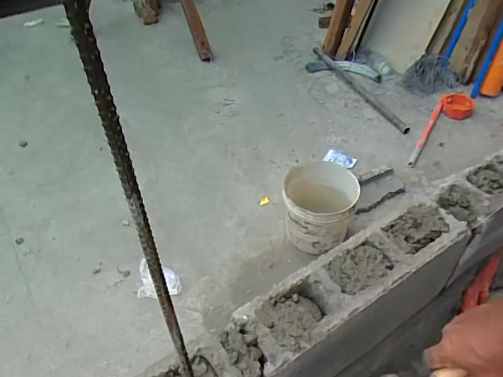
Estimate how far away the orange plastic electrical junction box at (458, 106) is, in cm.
149.5
